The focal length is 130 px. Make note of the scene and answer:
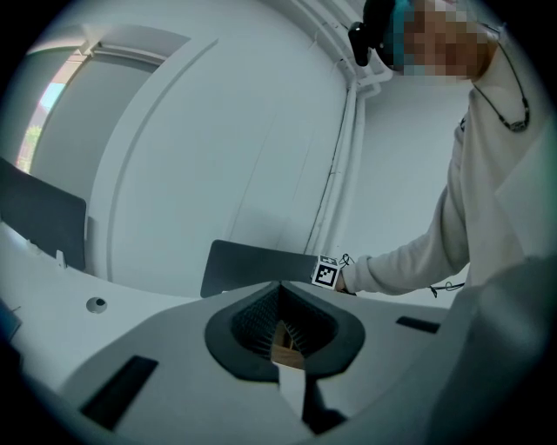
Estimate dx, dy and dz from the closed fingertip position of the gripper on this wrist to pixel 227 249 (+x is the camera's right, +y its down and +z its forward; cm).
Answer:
(-18.6, 5.0, 32.1)

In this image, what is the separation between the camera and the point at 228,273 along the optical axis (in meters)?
0.450

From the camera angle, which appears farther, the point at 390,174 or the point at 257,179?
the point at 390,174

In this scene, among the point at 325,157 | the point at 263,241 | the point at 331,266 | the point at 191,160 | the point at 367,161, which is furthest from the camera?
the point at 367,161

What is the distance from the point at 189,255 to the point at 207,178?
0.311 meters

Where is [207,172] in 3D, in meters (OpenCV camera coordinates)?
(-0.271, -0.181, 0.446)

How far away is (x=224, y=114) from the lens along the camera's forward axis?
1.391 ft

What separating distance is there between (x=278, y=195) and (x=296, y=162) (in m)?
0.219

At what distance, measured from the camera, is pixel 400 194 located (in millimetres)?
836

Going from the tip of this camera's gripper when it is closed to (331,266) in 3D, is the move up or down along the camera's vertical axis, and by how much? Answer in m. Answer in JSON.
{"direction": "down", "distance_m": 0.075}

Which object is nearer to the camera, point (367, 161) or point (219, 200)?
point (219, 200)

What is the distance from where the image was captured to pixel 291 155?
0.657 metres

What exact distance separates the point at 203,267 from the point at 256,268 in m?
0.231

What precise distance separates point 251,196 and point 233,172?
13.2cm

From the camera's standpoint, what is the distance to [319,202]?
2.787ft

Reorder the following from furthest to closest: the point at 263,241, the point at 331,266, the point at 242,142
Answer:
1. the point at 263,241
2. the point at 242,142
3. the point at 331,266

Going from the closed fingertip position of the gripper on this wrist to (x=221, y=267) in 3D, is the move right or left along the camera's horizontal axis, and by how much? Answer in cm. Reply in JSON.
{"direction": "left", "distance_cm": 21.2}

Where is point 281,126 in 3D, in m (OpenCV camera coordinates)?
(0.012, -0.478, 0.585)

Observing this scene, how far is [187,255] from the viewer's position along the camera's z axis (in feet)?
1.487

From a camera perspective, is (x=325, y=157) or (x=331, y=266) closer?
(x=331, y=266)

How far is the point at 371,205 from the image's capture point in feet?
3.261

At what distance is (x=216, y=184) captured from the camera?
474 mm

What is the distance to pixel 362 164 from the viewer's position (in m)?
1.113

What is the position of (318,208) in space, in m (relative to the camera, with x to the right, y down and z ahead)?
(0.264, -0.080, 0.848)

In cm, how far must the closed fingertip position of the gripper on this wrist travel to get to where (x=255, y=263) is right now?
43.0

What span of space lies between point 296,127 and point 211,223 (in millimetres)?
661

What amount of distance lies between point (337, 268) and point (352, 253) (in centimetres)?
83.8
